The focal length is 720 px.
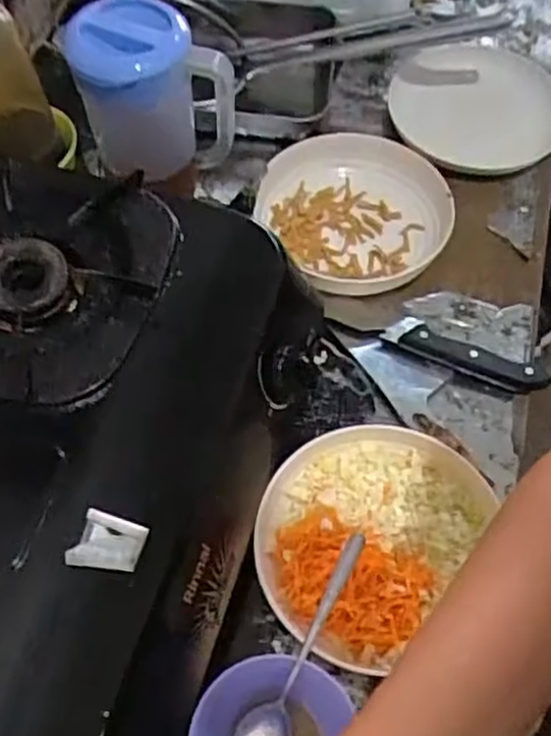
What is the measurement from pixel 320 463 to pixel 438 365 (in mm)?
152

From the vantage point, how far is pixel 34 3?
0.898m

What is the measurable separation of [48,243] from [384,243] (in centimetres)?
32.8

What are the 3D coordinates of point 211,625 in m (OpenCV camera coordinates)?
(-0.045, 0.181, 0.496)

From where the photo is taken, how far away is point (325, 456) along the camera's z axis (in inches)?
23.11

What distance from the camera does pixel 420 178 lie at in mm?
731

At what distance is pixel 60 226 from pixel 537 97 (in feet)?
1.935

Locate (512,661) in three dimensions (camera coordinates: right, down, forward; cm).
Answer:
(9.4, 11.6, 27.8)

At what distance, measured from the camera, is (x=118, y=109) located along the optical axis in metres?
0.650

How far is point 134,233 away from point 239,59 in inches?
14.84

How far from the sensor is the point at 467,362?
653 millimetres

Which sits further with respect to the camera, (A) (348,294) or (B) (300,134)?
(B) (300,134)

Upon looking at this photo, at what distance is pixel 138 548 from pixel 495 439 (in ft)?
1.080

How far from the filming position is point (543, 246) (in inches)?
29.20

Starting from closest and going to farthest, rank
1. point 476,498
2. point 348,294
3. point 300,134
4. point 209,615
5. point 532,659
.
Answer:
1. point 532,659
2. point 209,615
3. point 476,498
4. point 348,294
5. point 300,134

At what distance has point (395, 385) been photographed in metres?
0.647

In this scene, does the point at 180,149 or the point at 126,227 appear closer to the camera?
the point at 126,227

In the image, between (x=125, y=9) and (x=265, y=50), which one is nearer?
(x=125, y=9)

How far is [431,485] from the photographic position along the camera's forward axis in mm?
577

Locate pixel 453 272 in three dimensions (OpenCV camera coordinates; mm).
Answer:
(175, -93, 716)

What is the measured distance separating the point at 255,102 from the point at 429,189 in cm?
29.9

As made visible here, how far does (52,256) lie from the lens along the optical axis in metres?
0.588

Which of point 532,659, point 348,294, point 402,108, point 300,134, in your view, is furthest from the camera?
point 402,108
